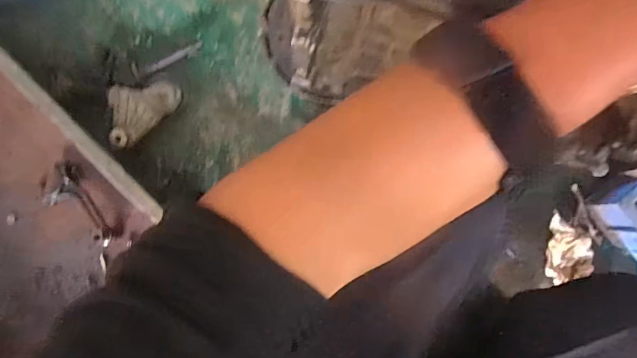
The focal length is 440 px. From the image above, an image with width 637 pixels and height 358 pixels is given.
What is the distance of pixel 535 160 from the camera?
682 millimetres

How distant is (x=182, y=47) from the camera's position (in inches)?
28.41

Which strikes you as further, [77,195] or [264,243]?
[77,195]

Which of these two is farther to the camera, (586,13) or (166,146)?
(166,146)

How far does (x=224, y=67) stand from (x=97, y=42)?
0.742 feet

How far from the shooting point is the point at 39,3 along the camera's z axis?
28.26 inches

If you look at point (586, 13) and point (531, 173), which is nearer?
point (586, 13)

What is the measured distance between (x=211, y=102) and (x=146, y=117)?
110 mm

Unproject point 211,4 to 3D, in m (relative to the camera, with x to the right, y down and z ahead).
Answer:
(-0.186, -0.303, 0.748)

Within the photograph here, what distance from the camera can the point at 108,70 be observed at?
27.80 inches

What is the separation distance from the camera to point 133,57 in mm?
712

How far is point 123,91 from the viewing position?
0.69 m

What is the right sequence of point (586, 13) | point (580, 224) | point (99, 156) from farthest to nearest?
1. point (580, 224)
2. point (99, 156)
3. point (586, 13)

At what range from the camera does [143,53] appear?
0.72 metres

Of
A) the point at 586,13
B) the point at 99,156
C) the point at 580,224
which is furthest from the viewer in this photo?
the point at 580,224

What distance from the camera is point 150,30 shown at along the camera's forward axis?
2.402 feet

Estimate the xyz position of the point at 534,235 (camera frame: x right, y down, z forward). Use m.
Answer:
(0.333, 0.088, 0.694)

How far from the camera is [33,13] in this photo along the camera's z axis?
0.72 metres

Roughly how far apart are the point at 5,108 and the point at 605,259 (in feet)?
3.56

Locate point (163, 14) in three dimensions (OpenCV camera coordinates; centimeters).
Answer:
(-26.7, -28.4, 73.8)

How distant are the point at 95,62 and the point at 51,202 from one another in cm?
24.5

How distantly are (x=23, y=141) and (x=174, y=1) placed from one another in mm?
438

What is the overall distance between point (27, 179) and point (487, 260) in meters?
0.86
